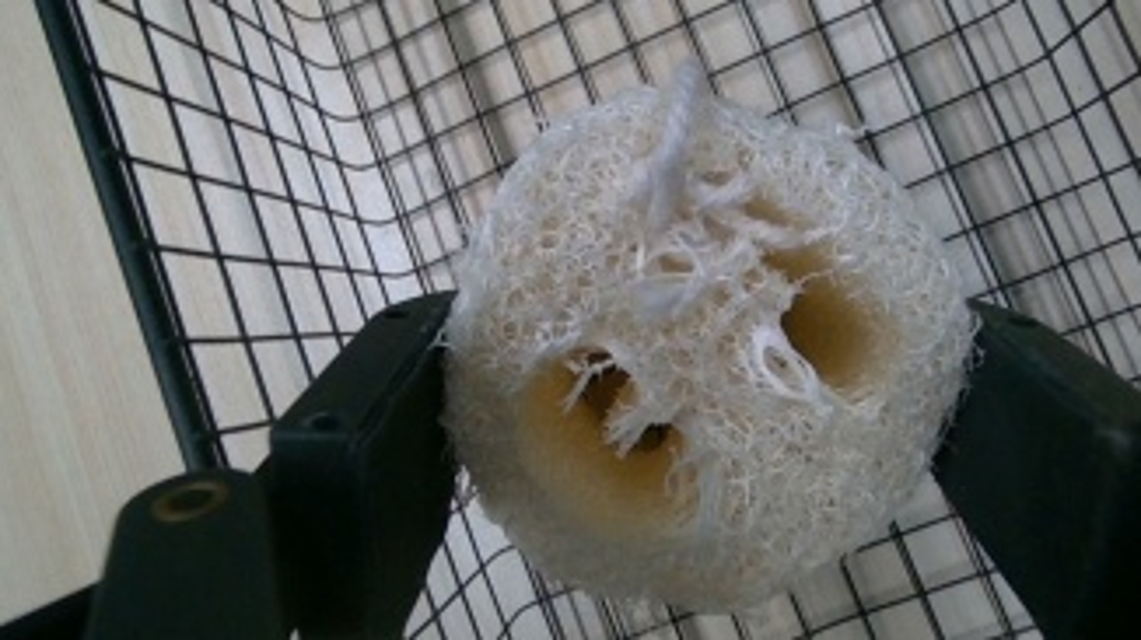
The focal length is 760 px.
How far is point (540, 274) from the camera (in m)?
0.079
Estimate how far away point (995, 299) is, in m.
0.157
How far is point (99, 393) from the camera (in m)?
0.187
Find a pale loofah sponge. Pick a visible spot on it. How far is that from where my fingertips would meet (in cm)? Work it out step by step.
Where the fingertips would meet: pixel (681, 330), depth: about 11.2 cm
Pale loofah sponge: pixel (712, 320), depth: about 7.9 cm
Ahead = object depth - fingertip depth = 7.9 - 11.2 = -3.3 cm
Right of the fingertips: about 0.1 cm
Down from the fingertips: about -0.3 cm
Total distance = sqrt(ahead^2 + right^2 + down^2) = sqrt((-3.3)^2 + 0.1^2 + (-0.3)^2) = 3.3 cm
